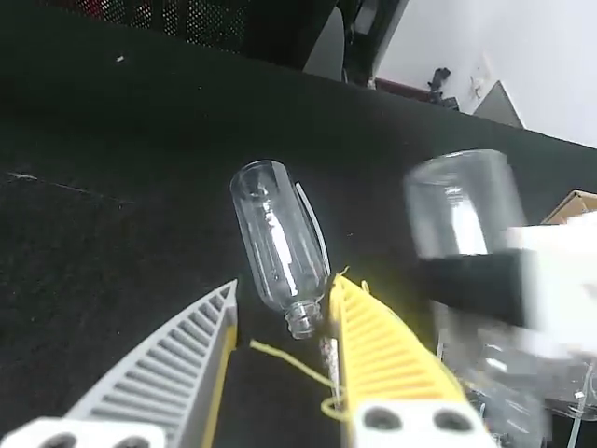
### Estimate the camera's range to the surface at [32, 303].
~0.261m

### i need the depth for the surface at [311, 117]
~0.458m

### Is it the surface at [432, 383] or the surface at [381, 102] that's farther from the camera?
the surface at [381, 102]

### Figure out whether the surface at [354, 214] or the surface at [149, 282] is nearer the camera.
the surface at [149, 282]

### Please tell me the depth of the surface at [235, 398] as seen from the camera.
~0.237m

### Estimate, in the real 3D scene, the distance from the surface at [354, 214] to the surface at [32, 303].
~0.239m

